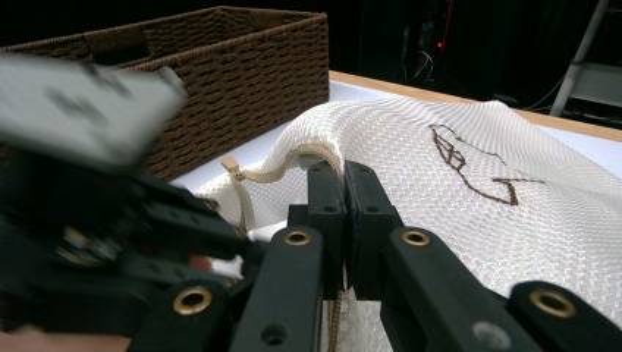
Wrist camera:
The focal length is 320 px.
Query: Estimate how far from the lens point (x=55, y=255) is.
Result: roughly 11.1 centimetres
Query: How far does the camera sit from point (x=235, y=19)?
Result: roughly 54.5 centimetres
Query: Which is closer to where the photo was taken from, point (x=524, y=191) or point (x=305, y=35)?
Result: point (x=524, y=191)
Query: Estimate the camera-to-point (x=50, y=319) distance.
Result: roughly 11.0 centimetres
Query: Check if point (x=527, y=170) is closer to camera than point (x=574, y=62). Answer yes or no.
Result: yes
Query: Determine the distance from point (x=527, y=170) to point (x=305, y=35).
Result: roughly 28.9 centimetres
